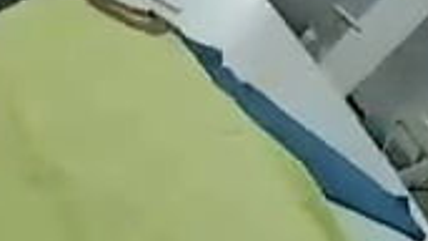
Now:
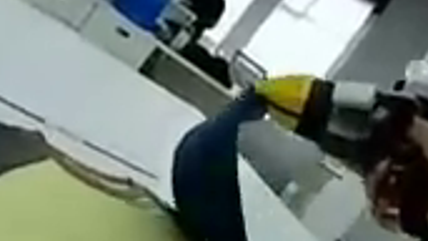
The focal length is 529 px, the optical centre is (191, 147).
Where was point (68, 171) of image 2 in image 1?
[88, 1]
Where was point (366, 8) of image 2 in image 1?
out of view
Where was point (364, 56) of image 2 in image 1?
out of view
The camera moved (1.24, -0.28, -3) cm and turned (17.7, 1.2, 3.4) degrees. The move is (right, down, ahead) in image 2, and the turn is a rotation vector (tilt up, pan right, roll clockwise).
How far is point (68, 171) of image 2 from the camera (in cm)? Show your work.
In image 1: (88, 1)
Lens distortion: too large to triangulate
Estimated depth ~ 44.5 cm
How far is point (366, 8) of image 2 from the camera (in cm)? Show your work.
In image 1: out of view, so can't triangulate
Estimated depth ~ 514.0 cm
